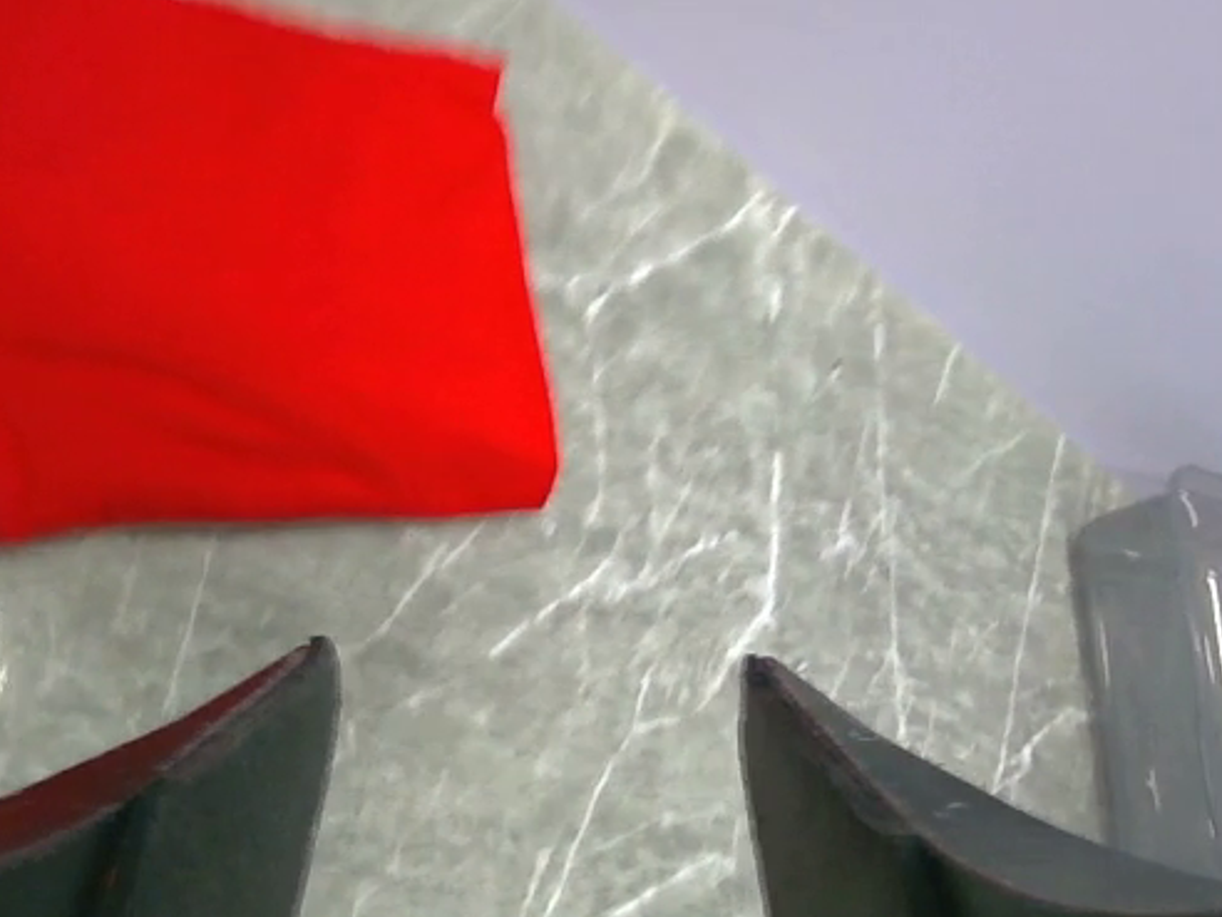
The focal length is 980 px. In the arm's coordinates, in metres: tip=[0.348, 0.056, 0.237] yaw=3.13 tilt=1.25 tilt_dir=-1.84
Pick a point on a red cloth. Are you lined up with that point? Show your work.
Red cloth: pixel (145, 254)
Spot straight below the gripper: (150, 759)
Offset right in the picture ~ -0.030 m
Offset up in the picture ~ 0.165 m
Picture right, in the arm's axes = (cos(yaw), sin(yaw)) = (cos(3.13), sin(3.13)) = (-1.000, 0.012)
Picture up, in the arm's axes = (-sin(yaw), cos(yaw)) = (-0.012, -1.000)
Move = offset right * picture right + offset up * picture up = -0.030 * (-1.000, 0.012) + 0.165 * (-0.012, -1.000) = (0.028, -0.165) m
Goal = tip + move = (0.348, 0.056) + (0.028, -0.165) = (0.376, -0.109) m
Length of the move = sqrt(0.028**2 + (-0.165)**2) = 0.167 m
Lined up (within 0.02 m)? 0.167 >= 0.02, so no
